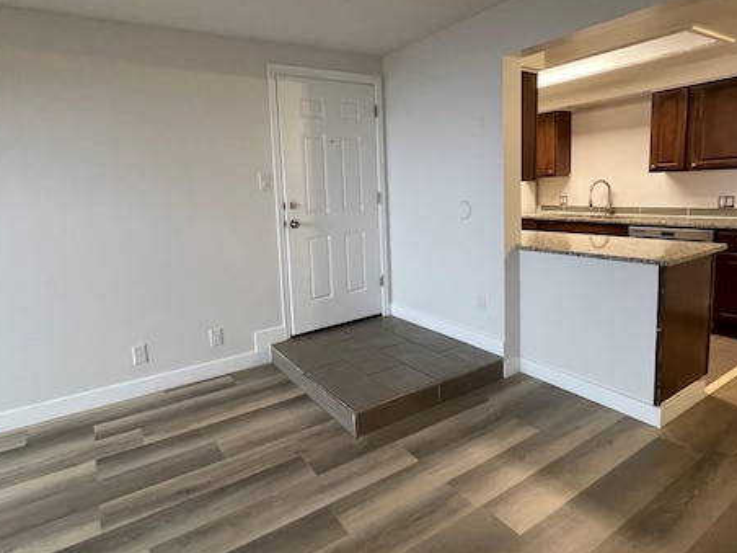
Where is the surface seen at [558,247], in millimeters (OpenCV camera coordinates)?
(1213, -208, 2919)

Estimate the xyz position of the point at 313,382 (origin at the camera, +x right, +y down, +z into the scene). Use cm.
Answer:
(-37, 67, 282)

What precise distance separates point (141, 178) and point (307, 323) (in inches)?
67.2

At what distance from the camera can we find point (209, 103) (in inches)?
112

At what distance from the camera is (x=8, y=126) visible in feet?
7.24

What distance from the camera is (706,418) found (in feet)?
8.73

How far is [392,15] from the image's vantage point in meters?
2.71

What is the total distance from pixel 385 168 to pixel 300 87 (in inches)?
40.9

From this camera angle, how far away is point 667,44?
3148mm

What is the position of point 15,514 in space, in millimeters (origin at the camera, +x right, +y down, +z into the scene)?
(-1595, 1064, 1873)

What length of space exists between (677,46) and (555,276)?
200cm

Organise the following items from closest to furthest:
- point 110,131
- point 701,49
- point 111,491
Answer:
point 111,491 → point 110,131 → point 701,49

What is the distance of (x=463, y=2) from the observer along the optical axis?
2601 mm

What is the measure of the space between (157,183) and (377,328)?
2.10m

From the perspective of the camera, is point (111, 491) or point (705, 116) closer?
point (111, 491)

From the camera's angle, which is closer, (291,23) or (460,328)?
(291,23)

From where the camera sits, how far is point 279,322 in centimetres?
345

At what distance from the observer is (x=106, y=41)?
95.1 inches

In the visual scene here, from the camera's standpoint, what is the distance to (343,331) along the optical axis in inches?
145

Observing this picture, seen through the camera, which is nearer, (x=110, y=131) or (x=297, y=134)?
(x=110, y=131)

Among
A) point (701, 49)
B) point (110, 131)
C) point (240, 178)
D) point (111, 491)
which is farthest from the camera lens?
point (701, 49)

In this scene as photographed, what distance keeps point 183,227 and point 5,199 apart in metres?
1.01

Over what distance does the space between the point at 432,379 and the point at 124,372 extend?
2.04m
